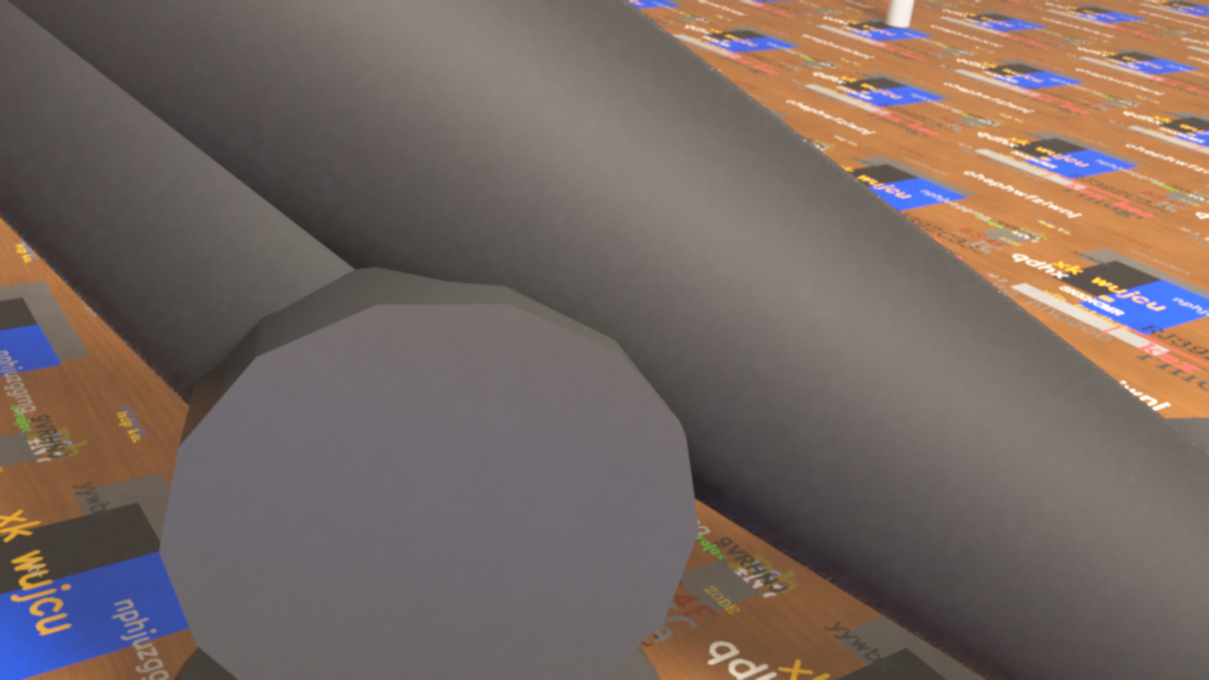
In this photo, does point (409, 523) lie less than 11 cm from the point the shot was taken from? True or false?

False

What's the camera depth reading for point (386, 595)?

Roughly 25.6 cm

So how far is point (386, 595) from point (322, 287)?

Roughly 6.5 cm

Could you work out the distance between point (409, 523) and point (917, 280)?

Roughly 11.8 cm

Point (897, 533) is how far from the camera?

Roughly 27.2 cm

